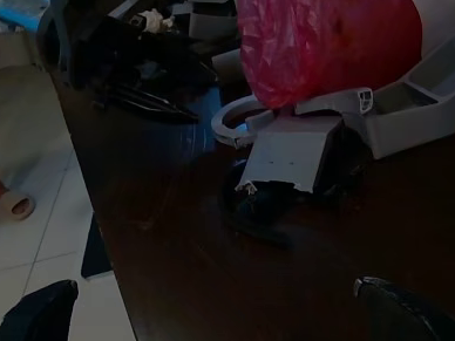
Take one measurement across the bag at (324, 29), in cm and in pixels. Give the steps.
True size: about 13.3 cm
Edge pixels: (240, 29), (422, 29)
Apparent size = 422 - 240 = 182 px
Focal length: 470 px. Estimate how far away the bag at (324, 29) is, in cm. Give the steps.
Distance from the camera = focal length * true size / apparent size = 470 * 13.3 / 182 = 34.3 cm
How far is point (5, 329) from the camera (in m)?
0.084
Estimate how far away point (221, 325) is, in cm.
24.8
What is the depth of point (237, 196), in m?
0.321
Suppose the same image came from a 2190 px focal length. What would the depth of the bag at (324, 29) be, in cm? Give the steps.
Distance from the camera = focal length * true size / apparent size = 2190 * 13.3 / 182 = 160.0 cm
